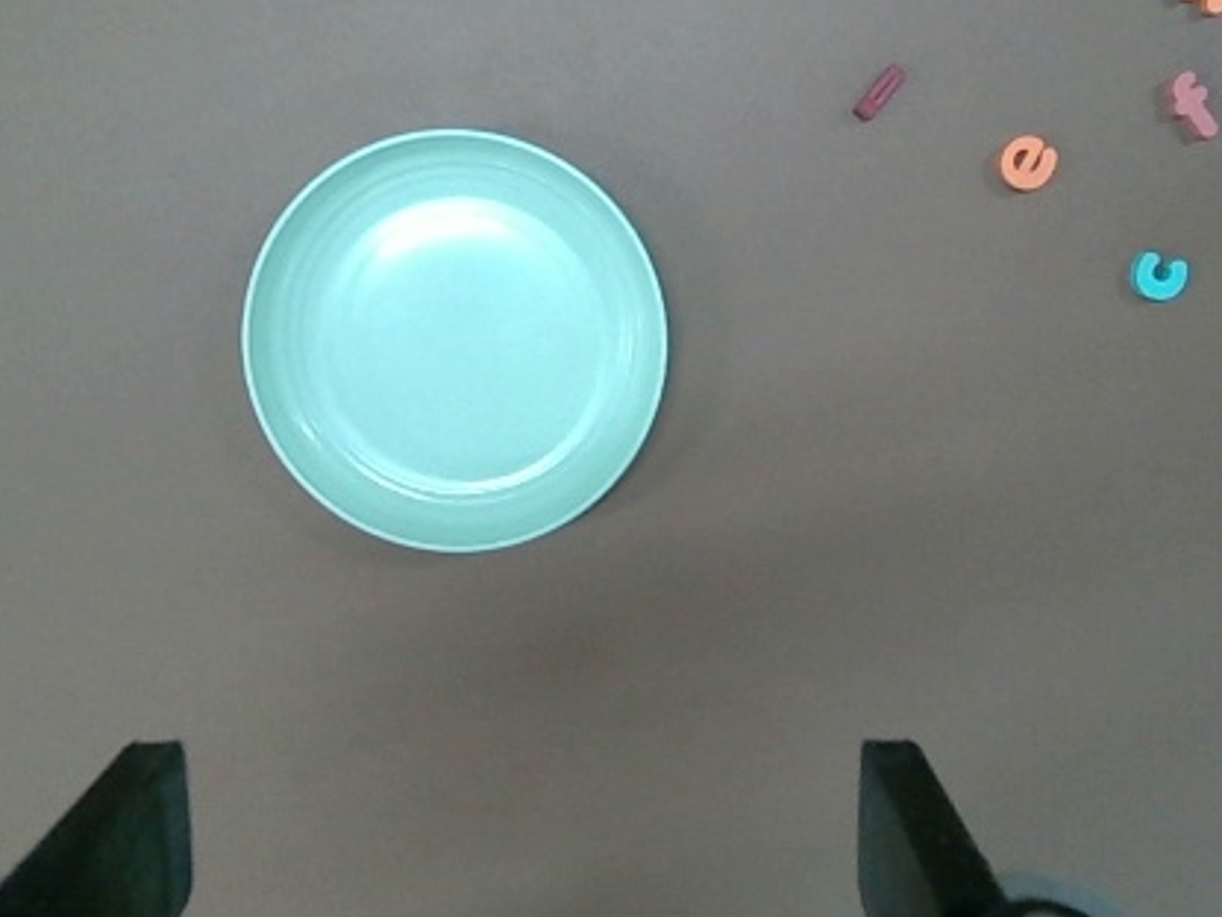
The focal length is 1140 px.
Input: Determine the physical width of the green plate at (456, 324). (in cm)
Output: Maybe 19.7 centimetres.
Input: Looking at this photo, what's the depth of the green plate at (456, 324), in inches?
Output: It's about 21.5 inches away.
